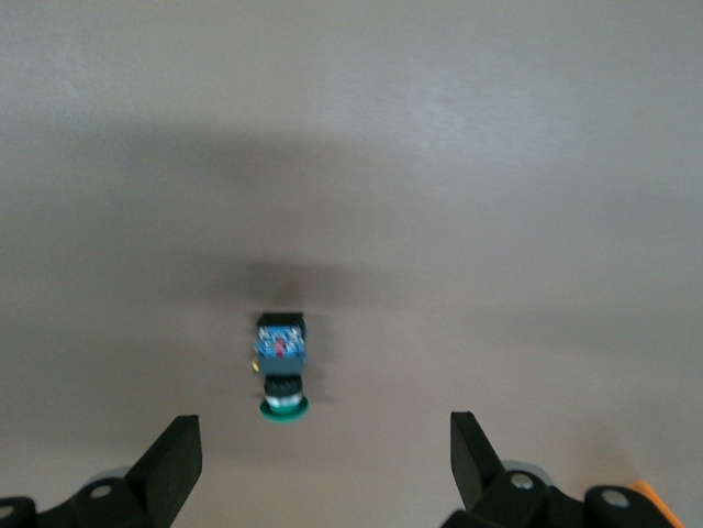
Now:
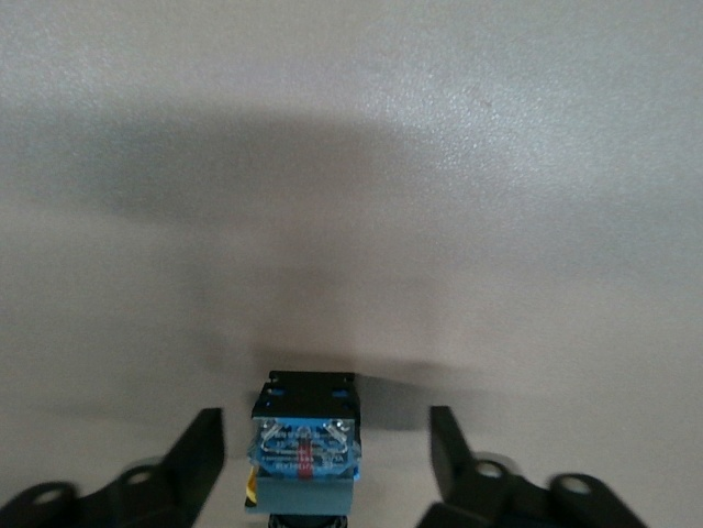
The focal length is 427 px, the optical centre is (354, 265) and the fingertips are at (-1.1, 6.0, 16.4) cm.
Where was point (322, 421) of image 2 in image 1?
[290, 330]
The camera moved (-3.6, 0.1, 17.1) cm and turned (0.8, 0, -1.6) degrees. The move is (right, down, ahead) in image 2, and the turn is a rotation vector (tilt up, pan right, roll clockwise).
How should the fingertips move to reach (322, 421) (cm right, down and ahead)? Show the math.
Same point in image 1: (290, 330)
Lens distortion: small
Without the rotation = (290, 330) rotated by (-0.8, 0, 1.6) degrees = (288, 334)
Parallax in y = 334 - 421 = -87 px
Pixels from centre = 334 - 265 = 69 px
Depth = (focal length * move down - pixels from centre * move ahead) / parallax = (427 * 0.1 - 69 * 17.1) / (-87) = (42.7 - 1179.9) / (-87) = -1137.2 / (-87) = 13.1 cm
Right of the camera = (x - centre x) * depth / focal length = (322 - 354) * 13.1 / 427 = -1.0 cm
Down from the camera = (y - centre y) * depth / focal length = (421 - 265) * 13.1 / 427 = 4.8 cm
From the fingertips = (right, down, depth) - fingertips = (-1.0, 4.8, 13.1) - (-1.1, 6.0, 16.4) = (0.1, -1.2, -3.3) cm
Between the fingers? maybe
